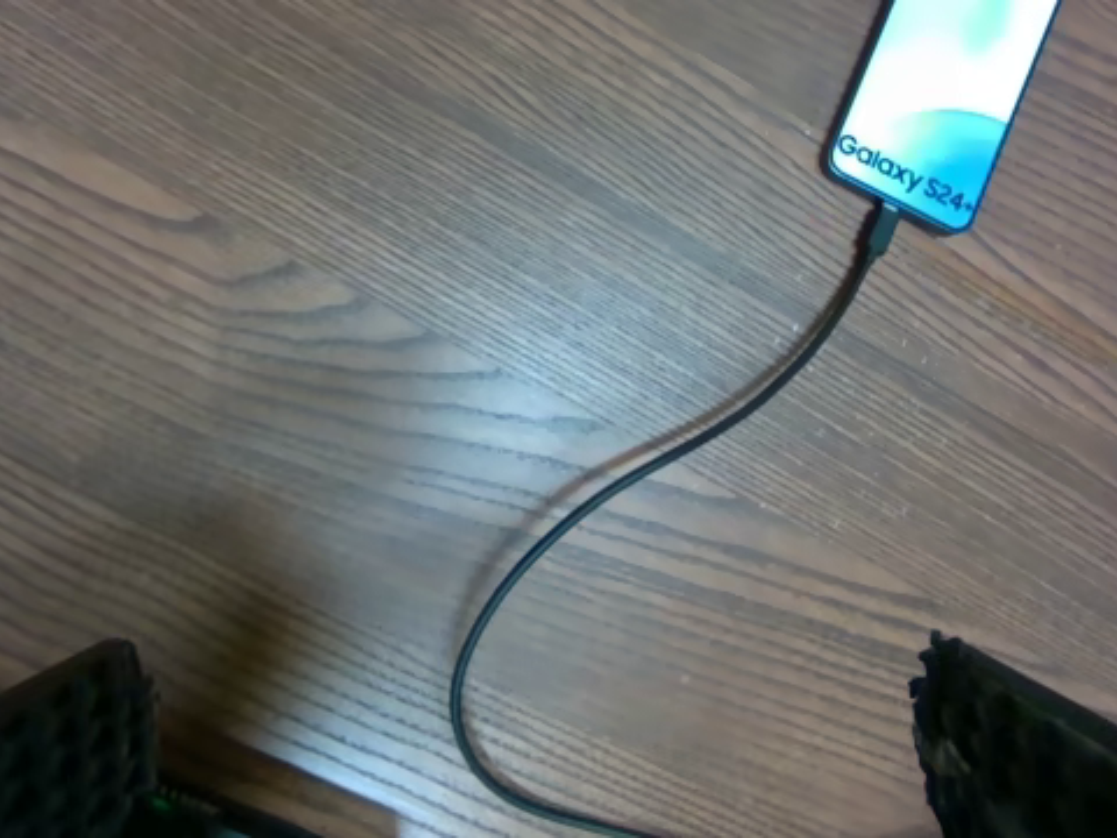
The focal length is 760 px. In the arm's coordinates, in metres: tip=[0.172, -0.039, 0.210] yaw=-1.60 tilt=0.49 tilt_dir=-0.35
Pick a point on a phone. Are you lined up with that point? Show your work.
Phone: pixel (943, 80)
Where the gripper would land: (422, 505)
Gap right in the image ≈ 0.230 m
Gap up in the image ≈ 0.191 m
Image right, in the arm's axes = (cos(yaw), sin(yaw)) = (cos(-1.60), sin(-1.60)) = (-0.029, -1.000)
Image up, in the arm's axes = (-sin(yaw), cos(yaw)) = (1.000, -0.029)
Move = gap right · image right + gap up · image up = 0.230 · (-0.029, -1.000) + 0.191 · (1.000, -0.029) = (0.184, -0.236) m
Goal = tip + move = (0.172, -0.039) + (0.184, -0.236) = (0.356, -0.275) m
Distance to move = √(0.184² + (-0.236)²) = 0.299 m
Lined up (within 0.02 m)? 0.299 ≥ 0.02, so no
